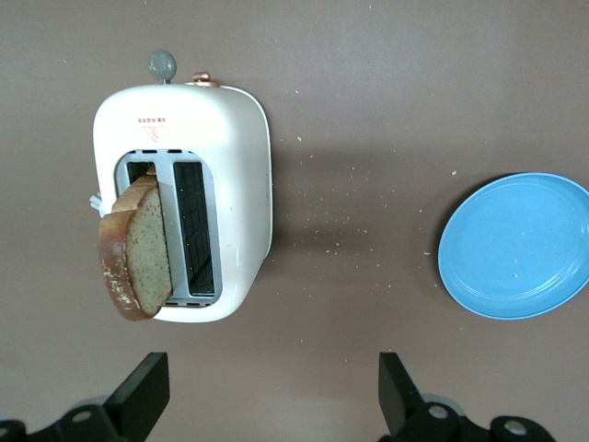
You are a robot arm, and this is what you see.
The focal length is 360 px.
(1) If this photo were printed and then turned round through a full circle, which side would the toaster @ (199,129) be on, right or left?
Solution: Left.
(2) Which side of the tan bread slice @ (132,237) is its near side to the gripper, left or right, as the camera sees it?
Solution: Right.
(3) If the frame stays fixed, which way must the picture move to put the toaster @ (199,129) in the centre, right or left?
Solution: Right.
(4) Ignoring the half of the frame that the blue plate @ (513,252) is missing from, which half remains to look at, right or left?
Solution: Right.
